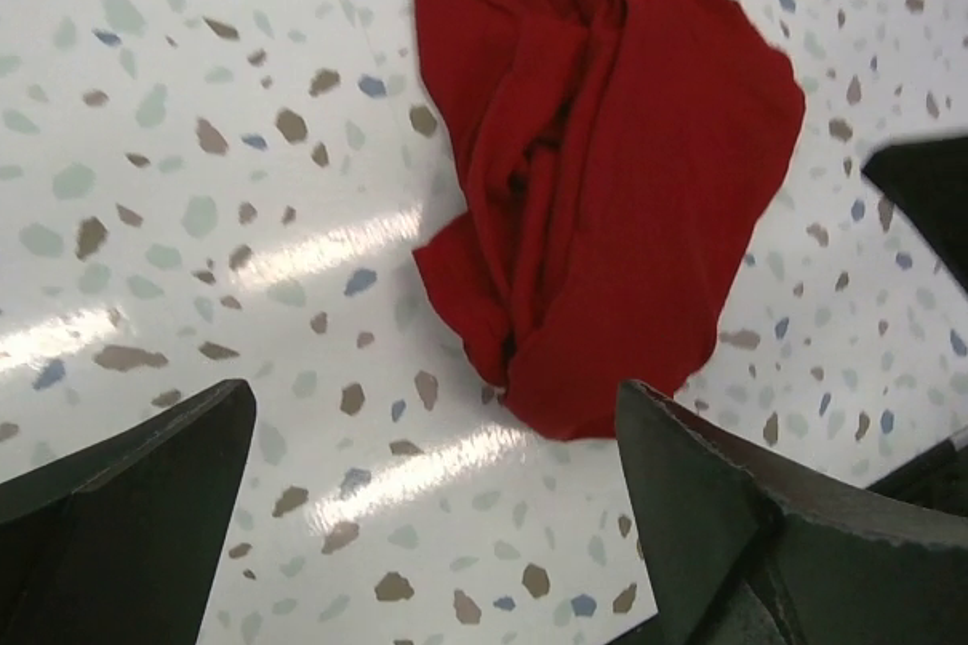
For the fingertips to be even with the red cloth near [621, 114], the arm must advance 19.0 centimetres.
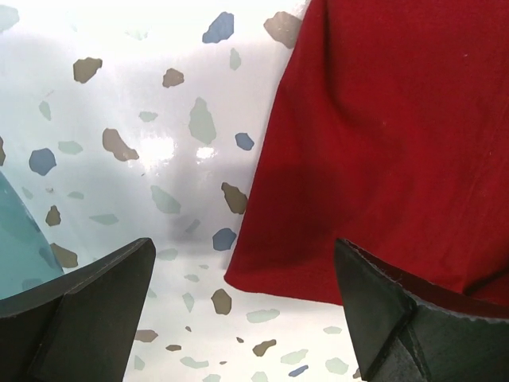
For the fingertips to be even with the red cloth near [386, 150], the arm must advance 3.4 centimetres.
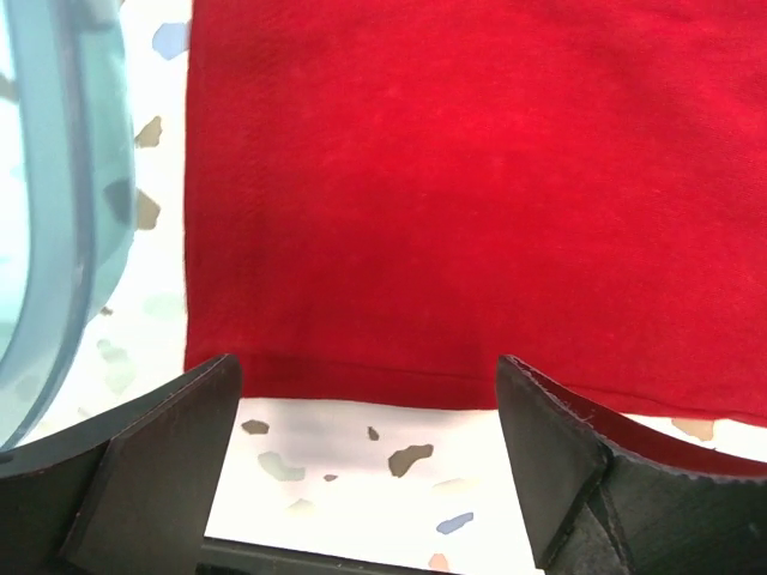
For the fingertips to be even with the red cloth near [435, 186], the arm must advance 5.4 centimetres.
